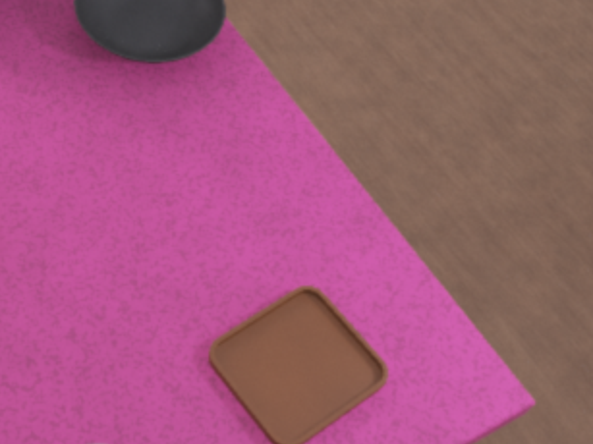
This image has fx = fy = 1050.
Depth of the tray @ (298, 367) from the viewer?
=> ~101.1 cm
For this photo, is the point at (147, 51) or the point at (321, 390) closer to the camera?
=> the point at (321, 390)
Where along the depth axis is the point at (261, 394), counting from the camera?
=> ~98.7 cm
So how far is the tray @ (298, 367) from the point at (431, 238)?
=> ~130.7 cm
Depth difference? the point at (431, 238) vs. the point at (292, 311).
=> ~124.1 cm
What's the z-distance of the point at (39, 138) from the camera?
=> ~109.8 cm
